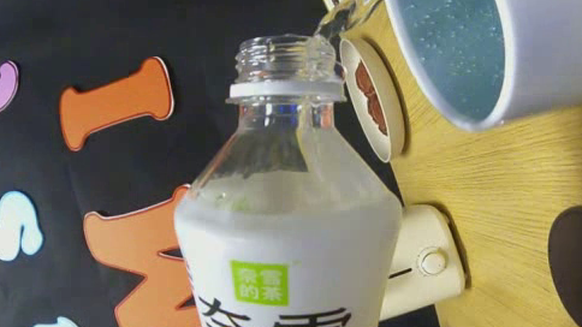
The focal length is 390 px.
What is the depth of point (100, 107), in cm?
77.5
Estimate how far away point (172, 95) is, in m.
0.754
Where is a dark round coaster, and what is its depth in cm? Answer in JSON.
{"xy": [578, 230], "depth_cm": 18.5}
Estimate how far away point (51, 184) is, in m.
0.788
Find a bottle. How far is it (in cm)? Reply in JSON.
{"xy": [285, 212], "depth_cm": 8.2}
